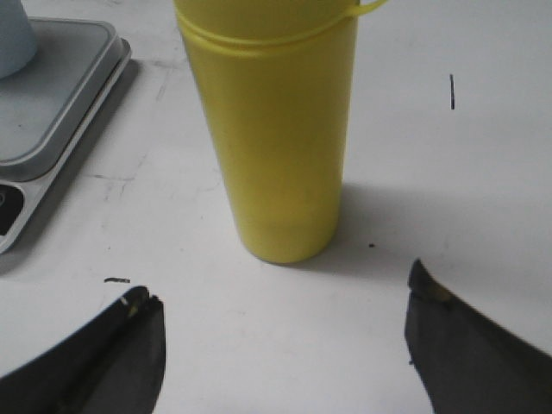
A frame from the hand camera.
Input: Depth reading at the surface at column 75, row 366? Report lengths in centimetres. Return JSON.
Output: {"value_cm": 7.5}
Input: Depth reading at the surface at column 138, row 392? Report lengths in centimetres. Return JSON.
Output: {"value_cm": 9.9}
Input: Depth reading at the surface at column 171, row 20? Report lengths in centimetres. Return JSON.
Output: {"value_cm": 39.8}
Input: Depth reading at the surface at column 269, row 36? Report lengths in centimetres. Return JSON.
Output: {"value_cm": 12.5}
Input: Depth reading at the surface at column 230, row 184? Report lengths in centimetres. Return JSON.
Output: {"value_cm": 19.9}
